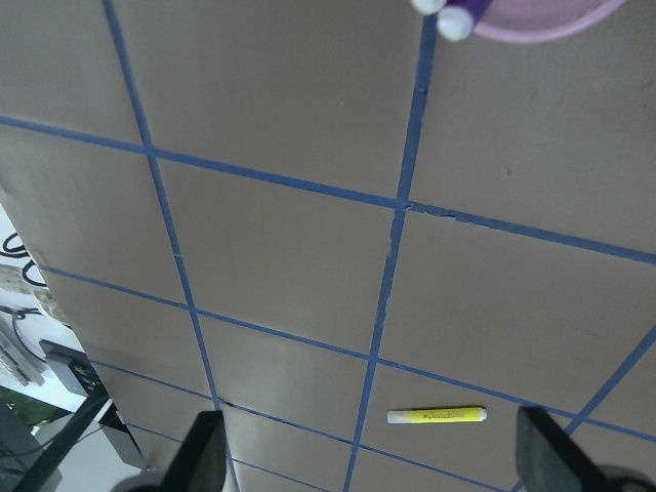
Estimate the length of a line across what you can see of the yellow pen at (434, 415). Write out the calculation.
Real span ~ 13.3 cm
Endpoints: (387, 417), (486, 413)
Apparent span = sqrt((486 - 387)**2 + (417 - 413)**2) = 99 px
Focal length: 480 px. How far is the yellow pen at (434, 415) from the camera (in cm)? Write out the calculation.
Distance = focal length * real span / apparent span = 480 * 13.3 / 99 = 64.5 cm
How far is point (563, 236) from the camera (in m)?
0.378
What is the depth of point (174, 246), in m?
0.534
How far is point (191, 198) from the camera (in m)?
0.474
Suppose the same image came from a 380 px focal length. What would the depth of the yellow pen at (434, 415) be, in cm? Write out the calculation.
Distance = focal length * real span / apparent span = 380 * 13.3 / 99 = 51.1 cm
